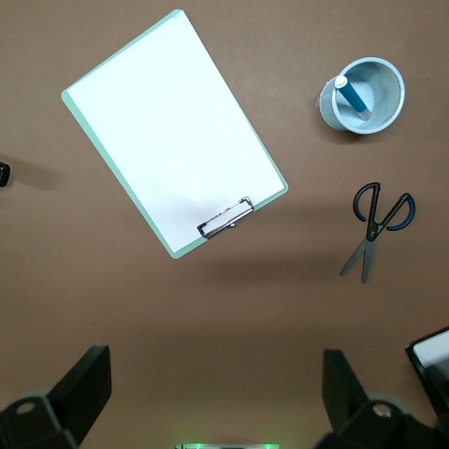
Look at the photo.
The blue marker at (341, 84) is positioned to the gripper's right.
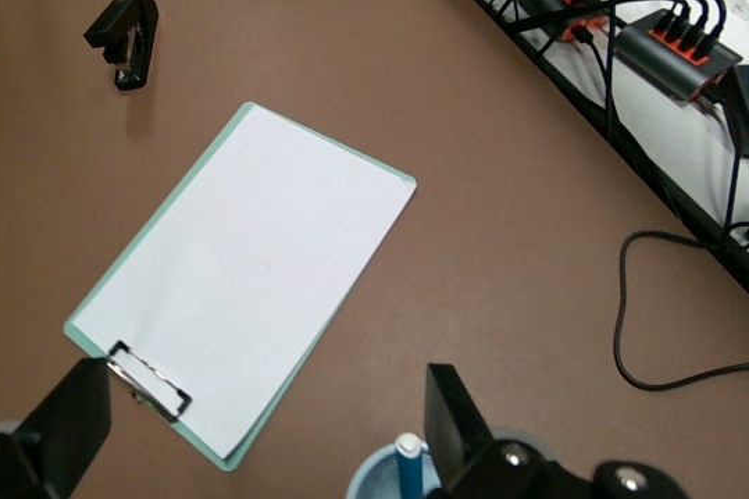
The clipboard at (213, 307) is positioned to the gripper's left.
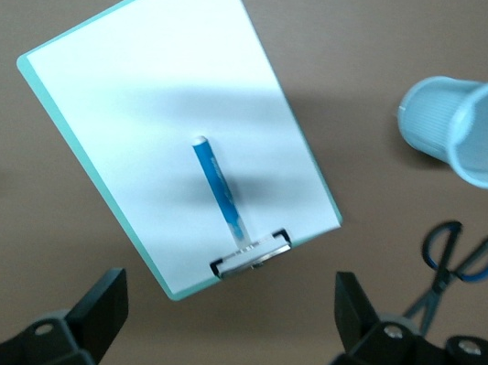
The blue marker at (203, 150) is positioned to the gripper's left.
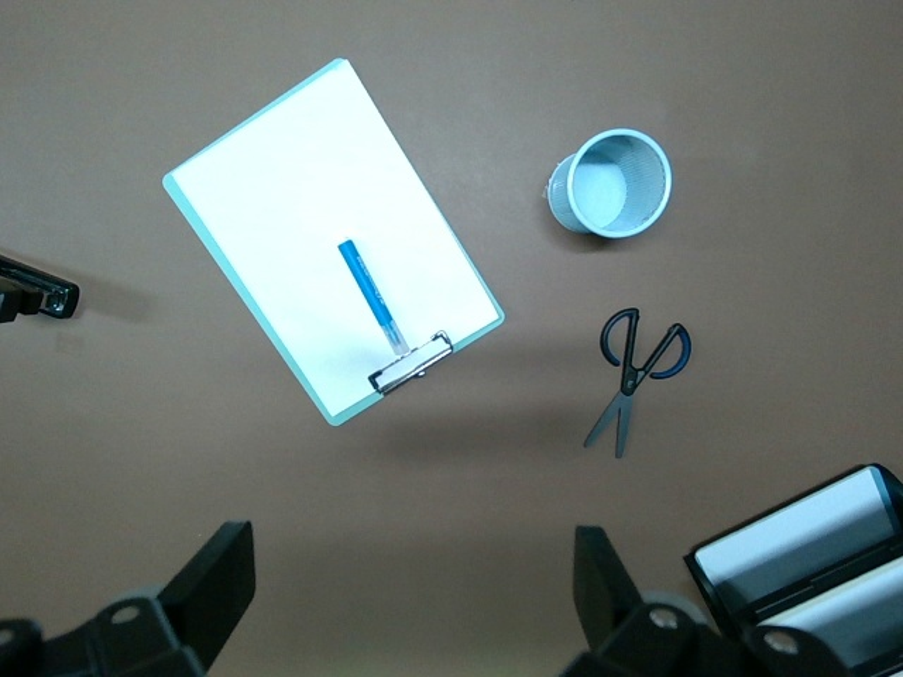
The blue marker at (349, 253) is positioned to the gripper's left.
